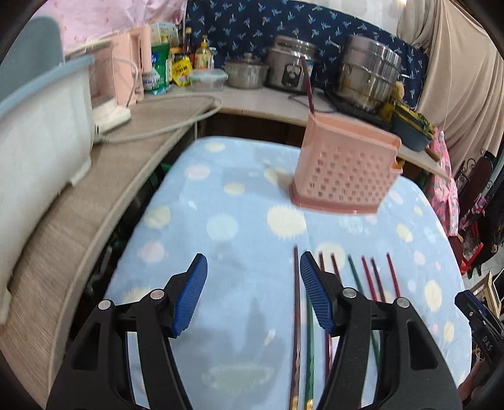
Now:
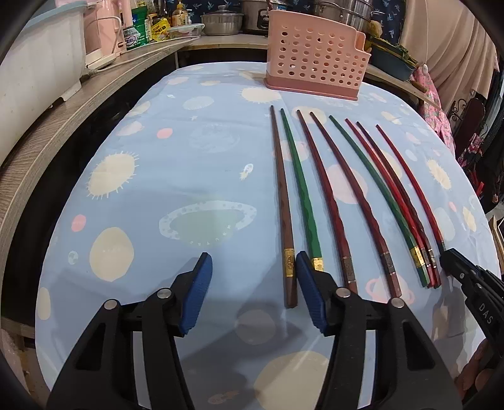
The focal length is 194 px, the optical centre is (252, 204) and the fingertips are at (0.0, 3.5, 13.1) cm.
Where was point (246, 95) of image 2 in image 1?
[272, 222]
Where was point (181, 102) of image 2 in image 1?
[205, 222]
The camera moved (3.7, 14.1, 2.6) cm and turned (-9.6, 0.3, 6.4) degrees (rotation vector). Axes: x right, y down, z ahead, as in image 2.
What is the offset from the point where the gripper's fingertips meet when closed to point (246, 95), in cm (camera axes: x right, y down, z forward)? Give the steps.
In image 1: (272, 222)
Lens distortion: too large to triangulate
Depth ~ 26.5 cm
Right of the camera ~ -0.9 cm
Down from the camera ~ -16.8 cm
From the fingertips = (right, down, depth) - fingertips = (-0.9, -16.8, 26.5) - (0.0, 3.5, 13.1) = (-0.9, -20.3, 13.4) cm
Between the fingers? no
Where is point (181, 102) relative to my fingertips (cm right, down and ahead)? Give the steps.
In image 1: (205, 222)
Lens distortion: too large to triangulate
Depth ~ 24.8 cm
Right of the camera ~ -10.6 cm
Down from the camera ~ -15.2 cm
From the fingertips = (right, down, depth) - fingertips = (-10.6, -15.2, 24.8) - (0.0, 3.5, 13.1) = (-10.6, -18.7, 11.7) cm
Between the fingers? no
